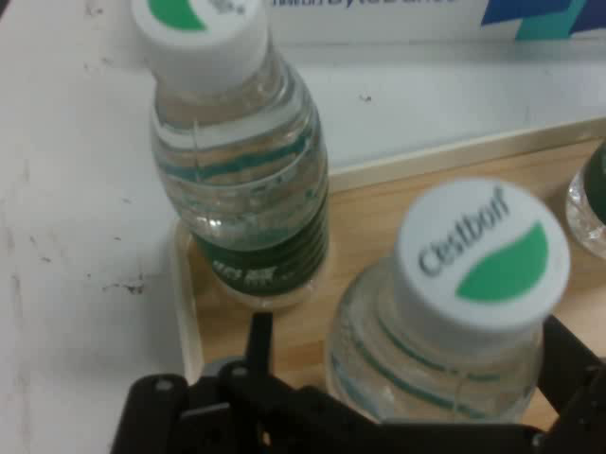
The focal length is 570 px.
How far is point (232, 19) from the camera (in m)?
0.133
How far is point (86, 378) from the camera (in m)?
0.290
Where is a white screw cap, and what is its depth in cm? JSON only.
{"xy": [204, 46], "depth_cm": 13.2}
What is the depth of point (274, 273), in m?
0.236
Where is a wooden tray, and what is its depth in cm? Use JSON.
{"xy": [366, 215], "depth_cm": 31.4}
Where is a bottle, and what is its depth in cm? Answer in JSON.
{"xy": [239, 141], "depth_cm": 16.4}
